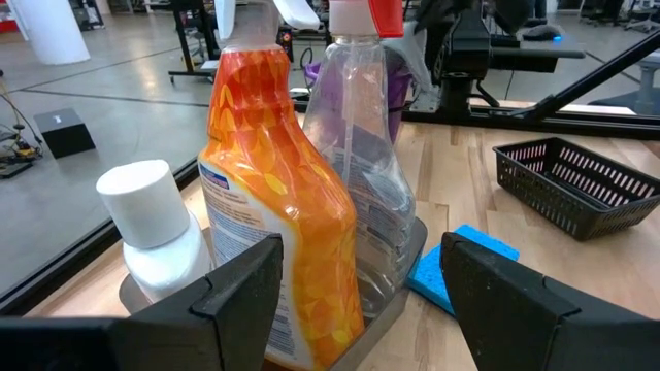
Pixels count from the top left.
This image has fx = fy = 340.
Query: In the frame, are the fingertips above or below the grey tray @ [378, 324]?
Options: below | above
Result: above
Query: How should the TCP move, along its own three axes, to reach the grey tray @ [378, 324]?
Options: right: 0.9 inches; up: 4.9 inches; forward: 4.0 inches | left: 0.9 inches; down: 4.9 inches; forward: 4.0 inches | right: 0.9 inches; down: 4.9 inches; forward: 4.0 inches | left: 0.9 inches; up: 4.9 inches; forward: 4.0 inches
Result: right: 0.9 inches; down: 4.9 inches; forward: 4.0 inches
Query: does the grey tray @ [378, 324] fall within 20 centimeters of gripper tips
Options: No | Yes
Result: Yes
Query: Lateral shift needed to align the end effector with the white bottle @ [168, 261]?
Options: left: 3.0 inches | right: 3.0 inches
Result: left: 3.0 inches
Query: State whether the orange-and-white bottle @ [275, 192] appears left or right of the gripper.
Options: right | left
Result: left
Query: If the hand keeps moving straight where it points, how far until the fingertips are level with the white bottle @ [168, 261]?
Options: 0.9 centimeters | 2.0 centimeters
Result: 2.0 centimeters
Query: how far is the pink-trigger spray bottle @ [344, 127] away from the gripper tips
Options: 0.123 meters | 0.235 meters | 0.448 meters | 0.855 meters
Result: 0.123 meters
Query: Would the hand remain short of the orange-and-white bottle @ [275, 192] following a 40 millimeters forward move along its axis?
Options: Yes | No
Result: Yes
